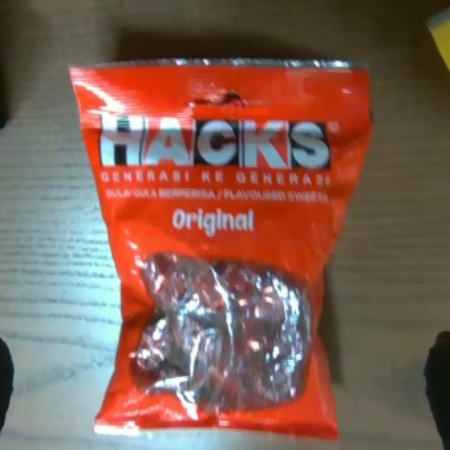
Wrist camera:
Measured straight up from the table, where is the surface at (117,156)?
about 23 millimeters
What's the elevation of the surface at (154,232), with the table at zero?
about 29 millimeters
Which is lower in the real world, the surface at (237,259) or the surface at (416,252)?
the surface at (416,252)
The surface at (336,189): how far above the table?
about 20 millimeters
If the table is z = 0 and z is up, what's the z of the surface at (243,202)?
about 29 millimeters
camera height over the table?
about 182 millimeters
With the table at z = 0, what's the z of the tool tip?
about 102 millimeters
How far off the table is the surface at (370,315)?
about 0 millimeters
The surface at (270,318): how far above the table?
about 35 millimeters
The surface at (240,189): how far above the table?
about 27 millimeters
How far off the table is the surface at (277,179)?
about 24 millimeters
